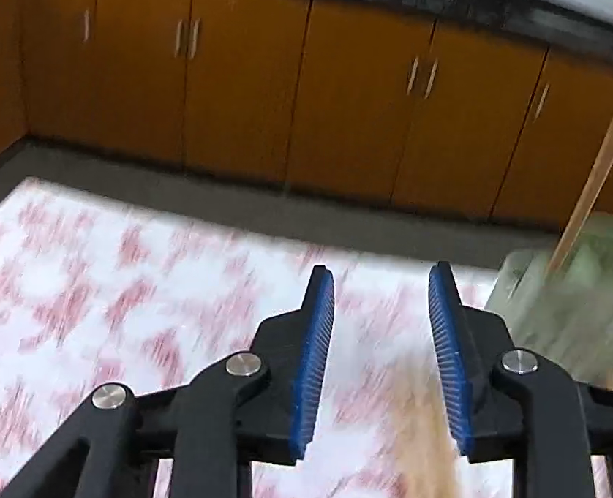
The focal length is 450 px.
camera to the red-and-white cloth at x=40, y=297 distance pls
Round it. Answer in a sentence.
Along the camera's viewing axis, the red-and-white cloth at x=40, y=297 is 14 inches out.
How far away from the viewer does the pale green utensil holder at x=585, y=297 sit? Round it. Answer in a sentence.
From where the picture was taken, the pale green utensil holder at x=585, y=297 is about 9 inches away.
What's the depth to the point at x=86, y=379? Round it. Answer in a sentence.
From the lens, the point at x=86, y=379 is about 12 inches away.
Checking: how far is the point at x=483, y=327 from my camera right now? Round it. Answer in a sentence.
The estimated depth of the point at x=483, y=327 from the camera is 4 inches.
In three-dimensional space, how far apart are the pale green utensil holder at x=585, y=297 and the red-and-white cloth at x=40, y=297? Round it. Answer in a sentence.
The Euclidean distance from the pale green utensil holder at x=585, y=297 to the red-and-white cloth at x=40, y=297 measures 16 inches.
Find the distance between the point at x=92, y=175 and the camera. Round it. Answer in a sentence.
The z-distance from the camera to the point at x=92, y=175 is 62 inches.
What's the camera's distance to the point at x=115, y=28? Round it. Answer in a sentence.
From the lens, the point at x=115, y=28 is about 51 inches away.
